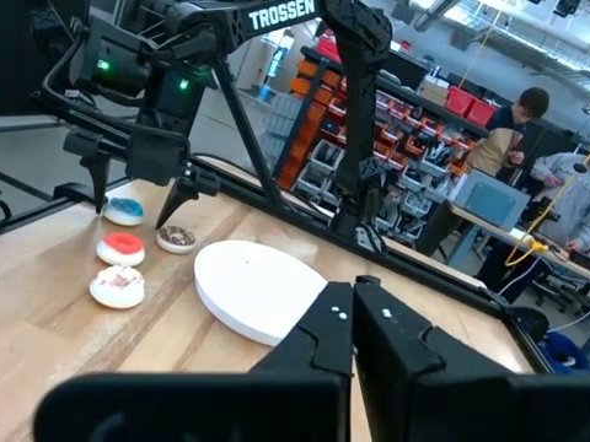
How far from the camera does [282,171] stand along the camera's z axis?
2545 millimetres

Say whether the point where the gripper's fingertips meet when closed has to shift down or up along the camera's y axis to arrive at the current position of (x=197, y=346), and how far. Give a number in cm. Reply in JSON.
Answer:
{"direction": "down", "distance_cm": 10.0}

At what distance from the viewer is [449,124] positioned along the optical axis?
2.103m

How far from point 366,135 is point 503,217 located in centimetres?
175.9

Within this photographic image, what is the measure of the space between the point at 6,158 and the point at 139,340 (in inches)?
92.05

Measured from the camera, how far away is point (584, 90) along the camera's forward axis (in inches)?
162.20

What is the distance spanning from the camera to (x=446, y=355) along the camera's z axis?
6.2 cm

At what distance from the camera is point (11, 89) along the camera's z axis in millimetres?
2432

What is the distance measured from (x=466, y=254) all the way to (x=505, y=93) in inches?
107.34

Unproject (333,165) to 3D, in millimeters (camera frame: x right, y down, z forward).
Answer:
(238, -341, 2422)

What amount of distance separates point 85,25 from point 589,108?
202.25 inches

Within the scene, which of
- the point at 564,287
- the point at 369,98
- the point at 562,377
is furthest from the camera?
the point at 564,287

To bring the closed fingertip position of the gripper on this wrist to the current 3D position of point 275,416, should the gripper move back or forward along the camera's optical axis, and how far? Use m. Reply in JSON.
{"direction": "back", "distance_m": 0.073}

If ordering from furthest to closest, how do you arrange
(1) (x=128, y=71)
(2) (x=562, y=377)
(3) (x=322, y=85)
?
(3) (x=322, y=85) > (1) (x=128, y=71) > (2) (x=562, y=377)

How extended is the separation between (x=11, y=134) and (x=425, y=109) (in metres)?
2.436

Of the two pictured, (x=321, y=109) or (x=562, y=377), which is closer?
(x=562, y=377)

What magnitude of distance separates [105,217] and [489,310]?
2.249 ft

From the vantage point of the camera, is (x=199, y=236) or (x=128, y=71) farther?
(x=199, y=236)

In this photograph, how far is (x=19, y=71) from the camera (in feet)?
7.933

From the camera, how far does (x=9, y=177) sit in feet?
6.640

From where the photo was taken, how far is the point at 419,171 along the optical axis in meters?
2.182

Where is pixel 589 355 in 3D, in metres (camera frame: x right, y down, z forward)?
(1.919, 0.877, 2.489)

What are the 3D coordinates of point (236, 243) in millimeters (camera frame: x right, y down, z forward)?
(-80, 31, 553)

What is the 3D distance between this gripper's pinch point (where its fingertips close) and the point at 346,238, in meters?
0.644

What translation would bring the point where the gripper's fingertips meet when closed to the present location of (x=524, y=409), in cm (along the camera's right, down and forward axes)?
(0.6, -0.2, -7.4)

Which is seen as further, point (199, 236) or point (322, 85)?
point (322, 85)

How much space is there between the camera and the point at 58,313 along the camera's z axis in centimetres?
34.8
